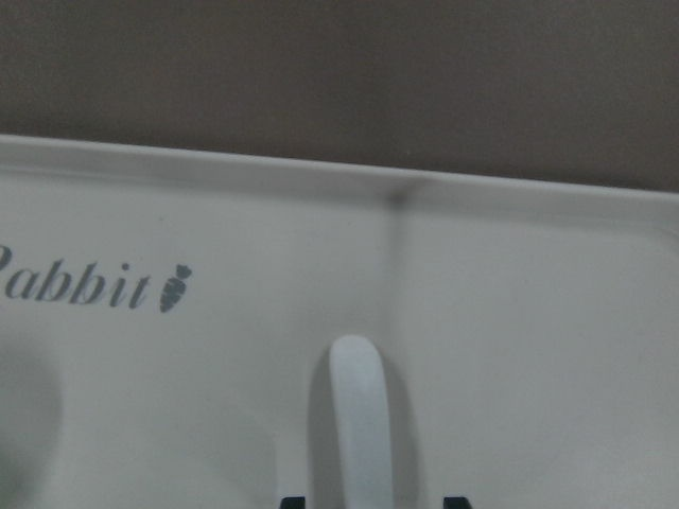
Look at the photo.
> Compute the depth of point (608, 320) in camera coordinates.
approx. 19 centimetres
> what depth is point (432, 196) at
approx. 19 centimetres
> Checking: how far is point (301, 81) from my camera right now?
approx. 19 centimetres
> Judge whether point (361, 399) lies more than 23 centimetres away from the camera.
no
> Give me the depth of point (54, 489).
approx. 18 centimetres
